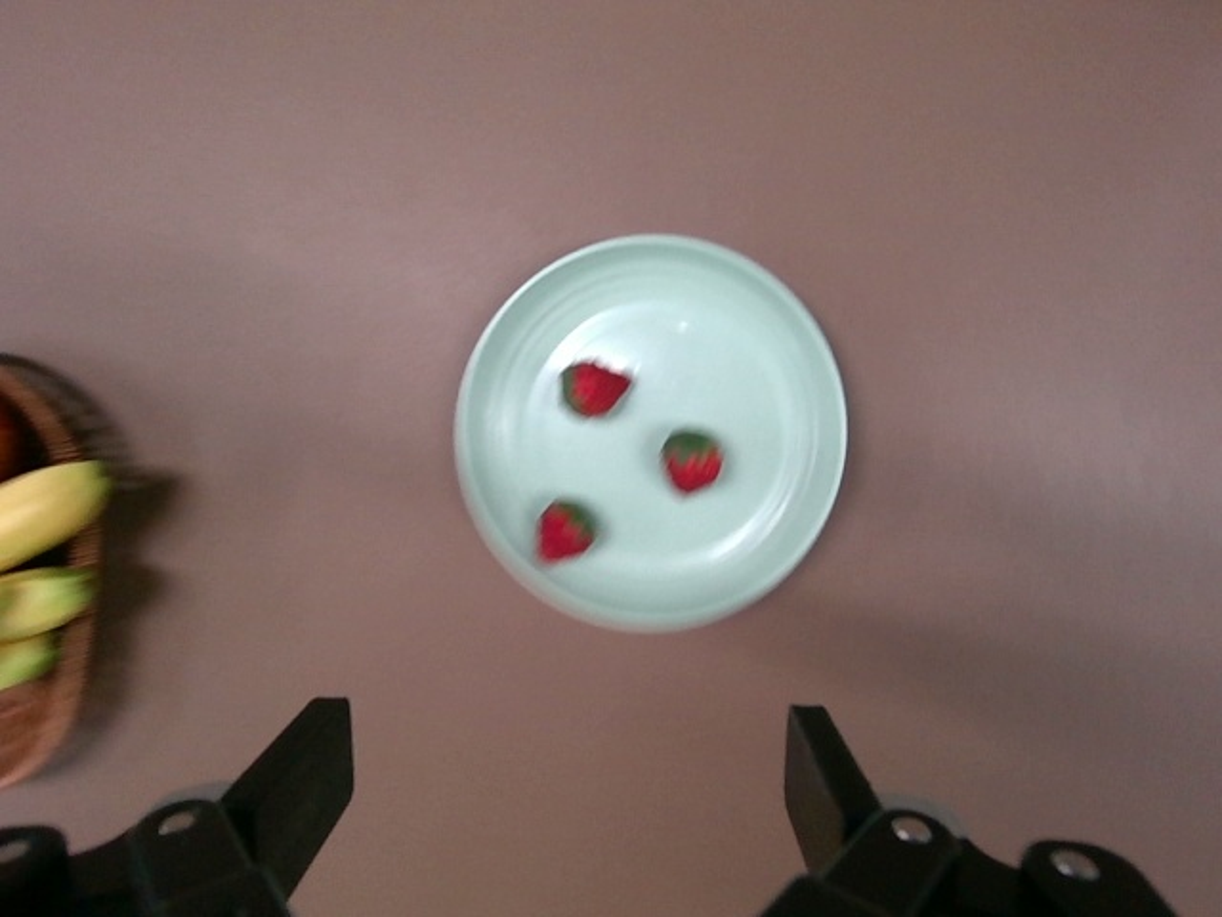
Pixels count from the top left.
The estimated width of the small red green-capped strawberry @ [694, 459] is 3 centimeters.
Measured across, the pale mint-green plate @ [728, 358] comes to 20 centimeters.
The small red green-capped strawberry @ [694, 459] is at a depth of 37 centimeters.
